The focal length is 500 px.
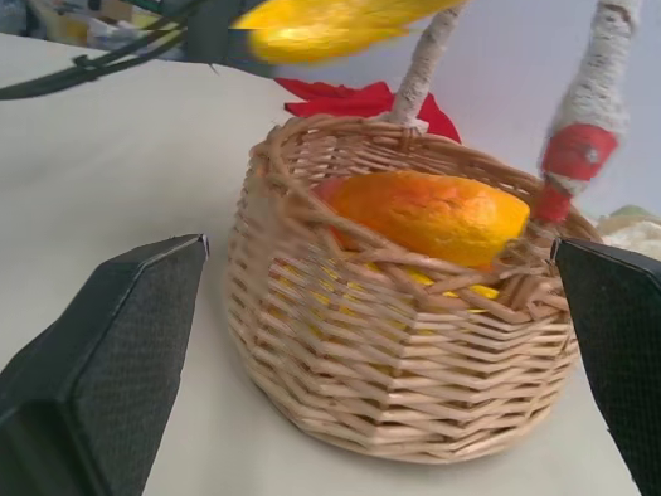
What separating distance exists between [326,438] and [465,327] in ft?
0.269

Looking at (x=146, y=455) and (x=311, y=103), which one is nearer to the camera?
(x=146, y=455)

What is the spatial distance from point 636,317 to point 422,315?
0.112m

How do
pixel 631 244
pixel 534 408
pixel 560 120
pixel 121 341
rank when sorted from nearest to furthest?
pixel 121 341 → pixel 560 120 → pixel 534 408 → pixel 631 244

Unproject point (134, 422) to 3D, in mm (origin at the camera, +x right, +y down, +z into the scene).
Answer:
(-26, 24, 68)

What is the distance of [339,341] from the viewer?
200 millimetres

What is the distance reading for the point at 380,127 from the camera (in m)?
0.339

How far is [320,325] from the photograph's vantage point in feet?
0.642

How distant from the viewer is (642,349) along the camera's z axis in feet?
0.231

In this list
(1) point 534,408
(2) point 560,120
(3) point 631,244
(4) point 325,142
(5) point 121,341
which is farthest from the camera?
(3) point 631,244

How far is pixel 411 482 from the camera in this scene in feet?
0.709

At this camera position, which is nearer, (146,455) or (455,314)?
(146,455)

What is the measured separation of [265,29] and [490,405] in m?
0.170

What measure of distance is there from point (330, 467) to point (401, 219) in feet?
0.410

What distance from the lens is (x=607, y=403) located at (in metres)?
0.079

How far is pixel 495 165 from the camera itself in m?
0.344

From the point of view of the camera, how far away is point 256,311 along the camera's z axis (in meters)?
0.224

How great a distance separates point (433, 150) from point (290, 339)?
0.201 metres

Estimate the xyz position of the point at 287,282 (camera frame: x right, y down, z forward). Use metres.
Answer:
(-0.018, 0.014, 0.209)

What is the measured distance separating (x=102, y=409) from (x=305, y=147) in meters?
0.258

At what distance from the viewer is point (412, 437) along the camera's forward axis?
213 millimetres

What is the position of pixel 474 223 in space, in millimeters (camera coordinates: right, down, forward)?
(75, -13, 257)

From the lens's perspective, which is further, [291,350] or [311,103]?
[311,103]
